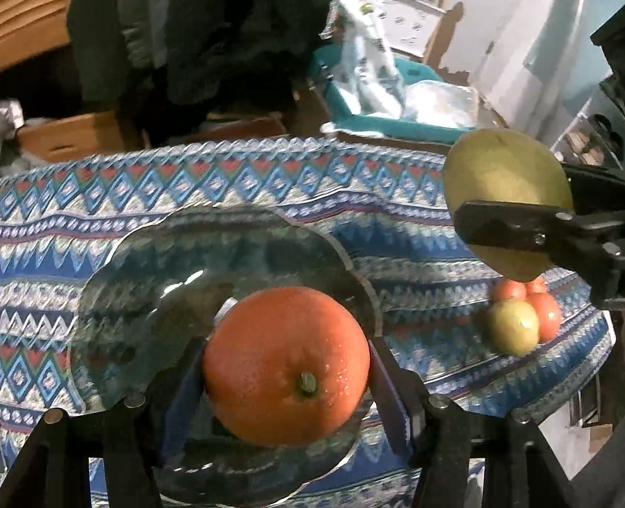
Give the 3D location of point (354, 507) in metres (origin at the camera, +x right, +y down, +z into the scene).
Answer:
(0.040, 0.204, 0.176)

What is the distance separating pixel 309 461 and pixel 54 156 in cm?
88.8

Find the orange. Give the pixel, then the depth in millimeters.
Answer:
(287, 366), 84 millimeters

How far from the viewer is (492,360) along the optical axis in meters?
0.287

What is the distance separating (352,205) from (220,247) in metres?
0.141

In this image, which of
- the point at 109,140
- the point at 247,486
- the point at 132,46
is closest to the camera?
the point at 247,486

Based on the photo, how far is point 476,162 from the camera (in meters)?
0.117

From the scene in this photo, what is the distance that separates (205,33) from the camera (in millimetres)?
345

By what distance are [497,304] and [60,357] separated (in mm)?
452

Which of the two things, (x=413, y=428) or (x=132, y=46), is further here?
(x=132, y=46)

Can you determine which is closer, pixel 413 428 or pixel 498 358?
pixel 413 428

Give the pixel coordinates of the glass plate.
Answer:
(131, 285)

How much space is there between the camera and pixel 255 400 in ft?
0.267

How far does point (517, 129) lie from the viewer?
1395mm

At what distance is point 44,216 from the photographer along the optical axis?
22.8 cm

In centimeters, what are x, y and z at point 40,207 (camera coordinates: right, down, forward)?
(-30.8, -5.8, 23.0)

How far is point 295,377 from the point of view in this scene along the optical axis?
0.083 metres

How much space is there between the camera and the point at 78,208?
0.247 metres

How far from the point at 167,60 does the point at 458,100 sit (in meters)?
0.571
